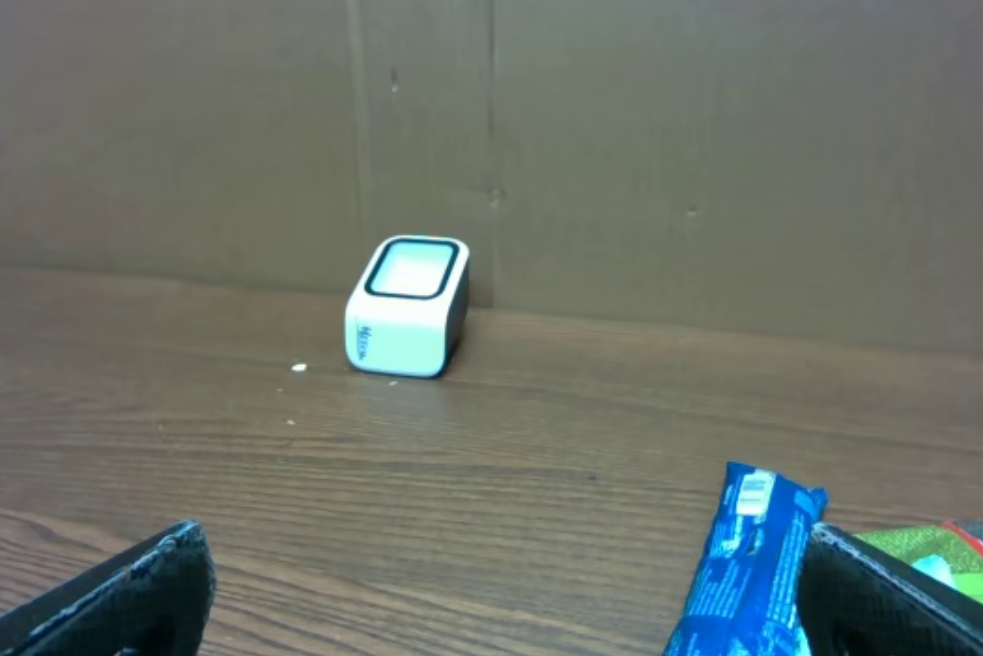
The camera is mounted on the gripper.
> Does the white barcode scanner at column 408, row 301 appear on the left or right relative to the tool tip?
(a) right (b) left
b
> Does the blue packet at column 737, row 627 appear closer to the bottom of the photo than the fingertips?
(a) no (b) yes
b
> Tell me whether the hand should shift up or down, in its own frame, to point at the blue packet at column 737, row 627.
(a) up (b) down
b
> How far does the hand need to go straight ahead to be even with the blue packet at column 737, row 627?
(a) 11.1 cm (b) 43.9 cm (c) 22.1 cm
a
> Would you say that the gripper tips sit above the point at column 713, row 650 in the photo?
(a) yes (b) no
a
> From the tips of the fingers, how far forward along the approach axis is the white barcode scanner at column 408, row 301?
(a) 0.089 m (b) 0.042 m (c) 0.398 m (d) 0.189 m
c
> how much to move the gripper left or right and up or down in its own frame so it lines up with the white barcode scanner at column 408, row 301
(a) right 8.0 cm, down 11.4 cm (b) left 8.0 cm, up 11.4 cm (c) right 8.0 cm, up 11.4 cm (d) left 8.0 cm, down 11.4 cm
d
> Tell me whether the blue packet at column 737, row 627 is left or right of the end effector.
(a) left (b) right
b
